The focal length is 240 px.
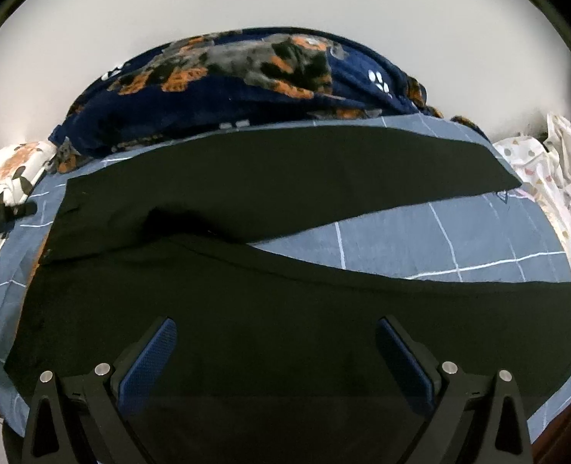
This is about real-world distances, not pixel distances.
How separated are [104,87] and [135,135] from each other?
182mm

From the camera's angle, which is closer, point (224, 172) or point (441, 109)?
point (224, 172)

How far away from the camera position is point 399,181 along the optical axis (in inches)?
10.37

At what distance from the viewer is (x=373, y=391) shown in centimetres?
12.5

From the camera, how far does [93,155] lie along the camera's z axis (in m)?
0.335

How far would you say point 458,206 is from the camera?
0.799 ft

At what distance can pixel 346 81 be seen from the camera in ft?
1.051

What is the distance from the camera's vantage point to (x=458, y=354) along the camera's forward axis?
13.5 cm

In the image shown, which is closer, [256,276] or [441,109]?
[256,276]

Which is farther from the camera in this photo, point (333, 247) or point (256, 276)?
point (333, 247)

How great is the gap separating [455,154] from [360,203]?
25.8 centimetres

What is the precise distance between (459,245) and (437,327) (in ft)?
0.347

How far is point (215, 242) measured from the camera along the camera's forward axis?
20.0 cm

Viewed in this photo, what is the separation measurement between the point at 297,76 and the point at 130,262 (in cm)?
33.4

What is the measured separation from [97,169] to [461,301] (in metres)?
0.539

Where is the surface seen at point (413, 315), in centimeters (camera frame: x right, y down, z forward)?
(10.4, 6.5, 16.2)

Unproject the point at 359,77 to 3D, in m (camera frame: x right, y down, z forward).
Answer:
(0.127, -0.264, 0.324)

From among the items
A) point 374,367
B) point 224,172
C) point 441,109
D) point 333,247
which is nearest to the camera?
point 374,367

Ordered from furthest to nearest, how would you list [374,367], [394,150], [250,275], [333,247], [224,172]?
[394,150], [224,172], [333,247], [250,275], [374,367]

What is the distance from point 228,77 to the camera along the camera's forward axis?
0.290 metres

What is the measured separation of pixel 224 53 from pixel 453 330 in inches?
18.48

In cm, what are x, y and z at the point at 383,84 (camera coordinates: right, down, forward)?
(19.6, -29.5, 37.3)

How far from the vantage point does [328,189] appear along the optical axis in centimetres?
25.2
